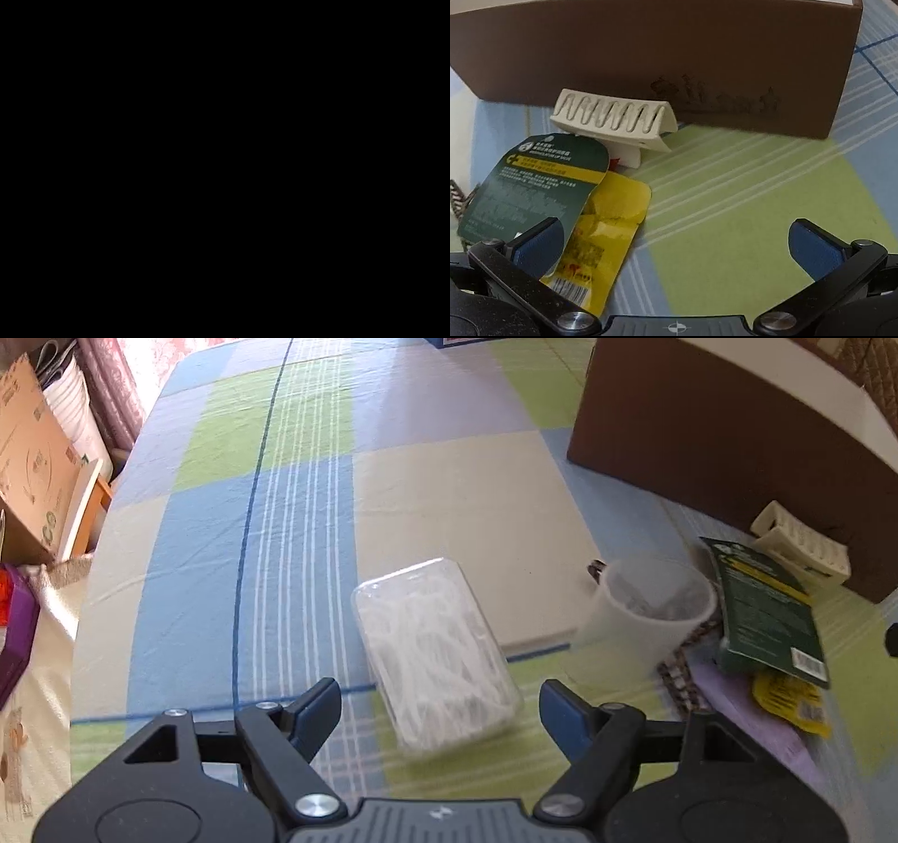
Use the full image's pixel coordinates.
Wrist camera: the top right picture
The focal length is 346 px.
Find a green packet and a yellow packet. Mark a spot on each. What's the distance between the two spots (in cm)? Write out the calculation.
Green packet: at (538, 183), depth ≈ 22.4 cm
Yellow packet: at (603, 234), depth ≈ 21.7 cm
Offset across the image ≈ 5.7 cm
Depth offset = 22.4 - 21.7 = 0.7 cm
Distance = √(offset across the image² + depth offset²) = √(5.7² + 0.7²) = 5.7 cm
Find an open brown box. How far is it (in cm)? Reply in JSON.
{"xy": [641, 54], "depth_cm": 20.5}
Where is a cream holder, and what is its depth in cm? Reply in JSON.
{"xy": [614, 114], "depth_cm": 23.0}
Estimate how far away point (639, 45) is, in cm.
19.9
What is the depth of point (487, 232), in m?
0.199
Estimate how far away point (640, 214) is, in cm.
22.9
